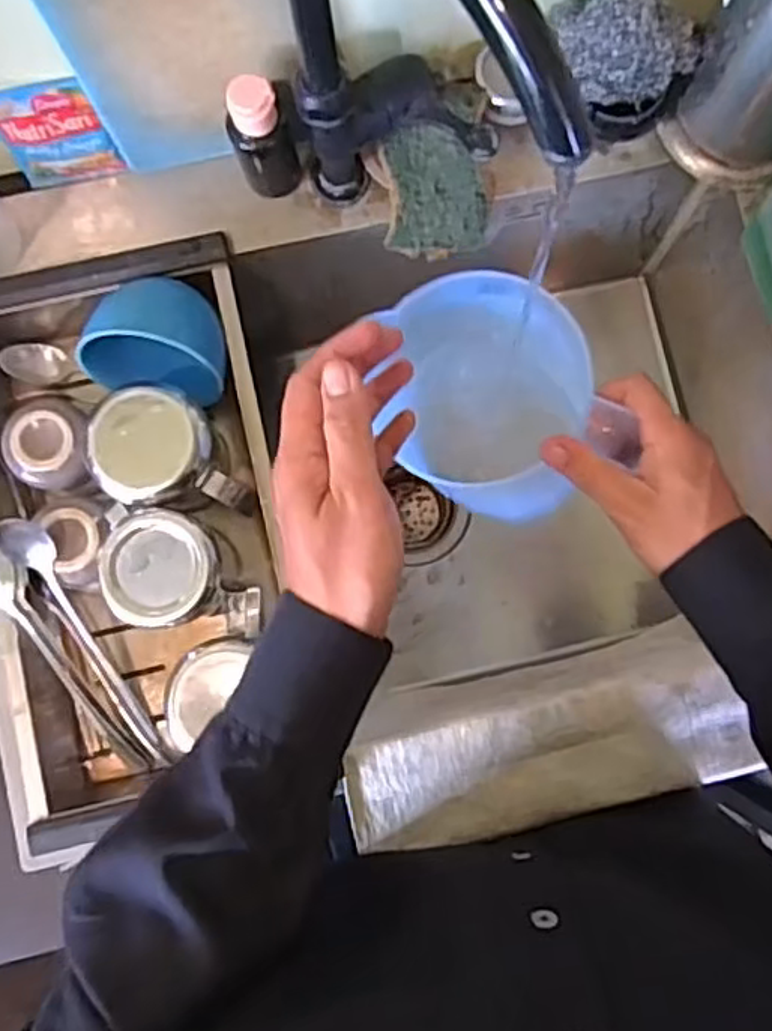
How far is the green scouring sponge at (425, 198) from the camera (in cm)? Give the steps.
Endpoints: (431, 120), (431, 259)
Physical span ≈ 9.6 cm
Span in pixels = 259 - 120 = 139 px
Focal length ≈ 860 px
Depth = focal length * physical span / span in pixels = 860 * 9.6 / 139 = 59.4 cm
